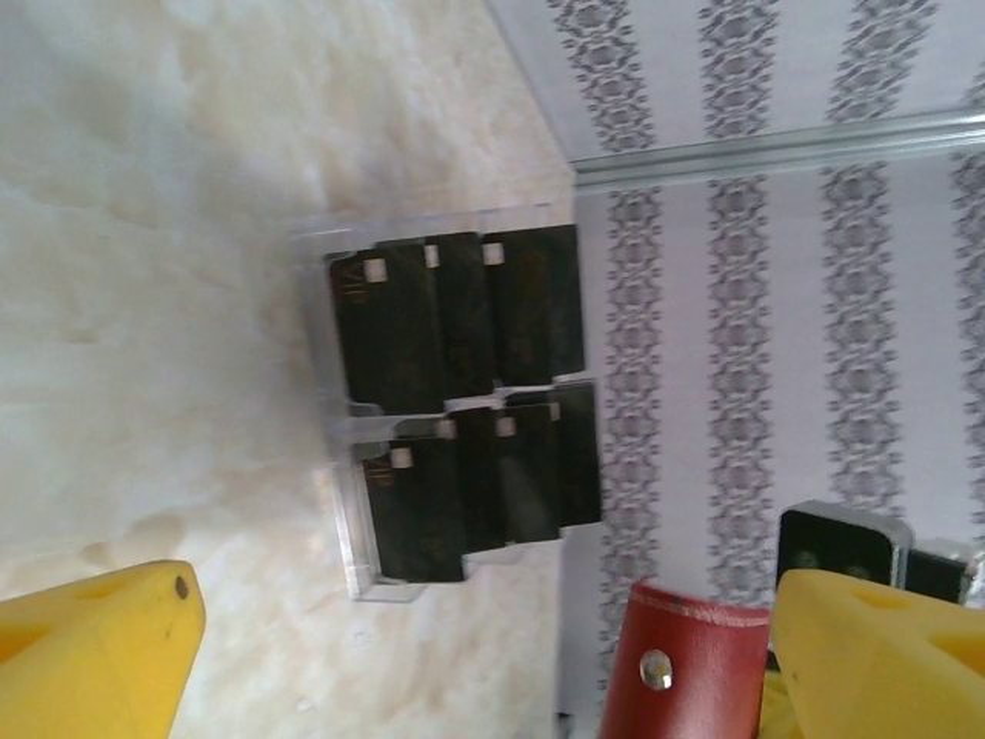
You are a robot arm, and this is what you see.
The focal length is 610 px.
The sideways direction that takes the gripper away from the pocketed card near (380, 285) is right.
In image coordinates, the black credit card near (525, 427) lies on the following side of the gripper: right.
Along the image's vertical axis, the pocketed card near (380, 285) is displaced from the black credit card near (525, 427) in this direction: up.
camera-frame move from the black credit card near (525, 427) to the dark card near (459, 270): 1.4 inches to the left, 3.2 inches up and 1.5 inches back
